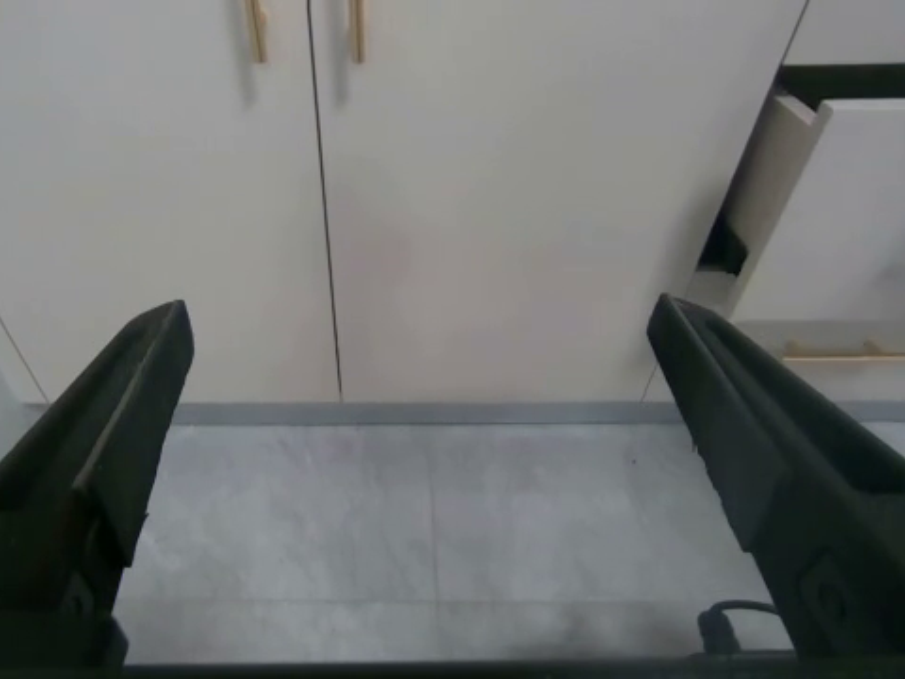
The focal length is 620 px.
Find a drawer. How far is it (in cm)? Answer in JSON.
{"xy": [856, 195], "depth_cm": 54.9}
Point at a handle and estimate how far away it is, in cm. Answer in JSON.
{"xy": [873, 357], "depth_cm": 75.2}
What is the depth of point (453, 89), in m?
0.545
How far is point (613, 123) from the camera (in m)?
0.570
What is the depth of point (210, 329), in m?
0.739
